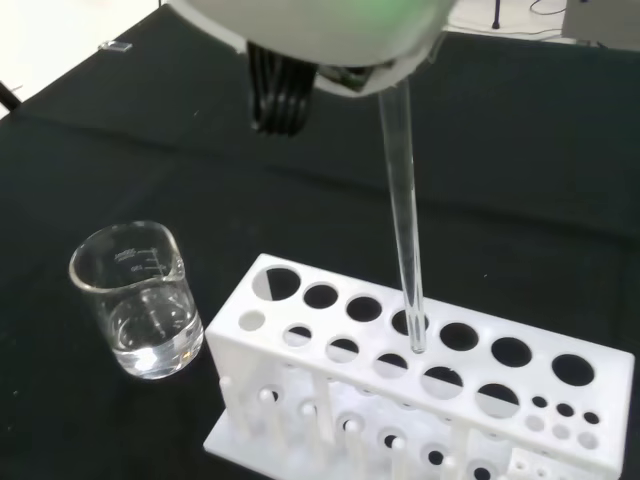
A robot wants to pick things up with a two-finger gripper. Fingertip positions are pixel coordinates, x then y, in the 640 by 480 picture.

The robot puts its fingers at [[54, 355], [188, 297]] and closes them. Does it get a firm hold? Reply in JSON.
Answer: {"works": false, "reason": "finger_hits_object"}

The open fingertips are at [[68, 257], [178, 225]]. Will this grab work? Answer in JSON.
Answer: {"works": false, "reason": "slips"}

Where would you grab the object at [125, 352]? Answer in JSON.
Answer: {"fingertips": [[68, 311], [197, 258]]}

